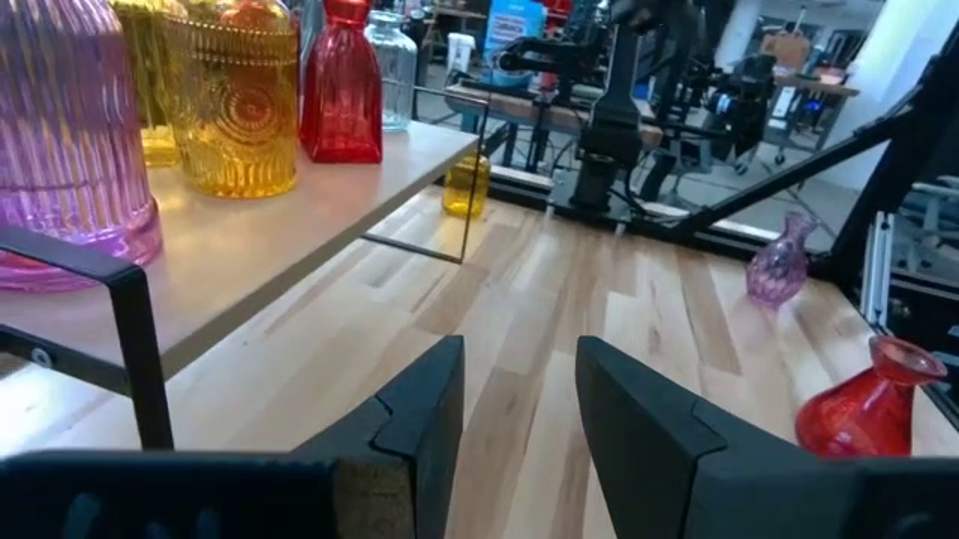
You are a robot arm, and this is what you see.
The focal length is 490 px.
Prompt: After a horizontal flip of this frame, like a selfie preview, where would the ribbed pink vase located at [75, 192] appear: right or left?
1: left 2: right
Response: 2

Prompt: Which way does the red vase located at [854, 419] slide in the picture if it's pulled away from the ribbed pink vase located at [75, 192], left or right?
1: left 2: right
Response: 2

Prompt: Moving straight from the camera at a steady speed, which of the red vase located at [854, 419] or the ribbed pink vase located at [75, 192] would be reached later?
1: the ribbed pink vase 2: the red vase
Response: 2

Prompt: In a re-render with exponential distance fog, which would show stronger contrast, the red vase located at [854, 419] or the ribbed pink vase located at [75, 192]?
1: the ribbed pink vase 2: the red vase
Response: 1

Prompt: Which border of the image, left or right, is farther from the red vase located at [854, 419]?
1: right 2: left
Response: 2

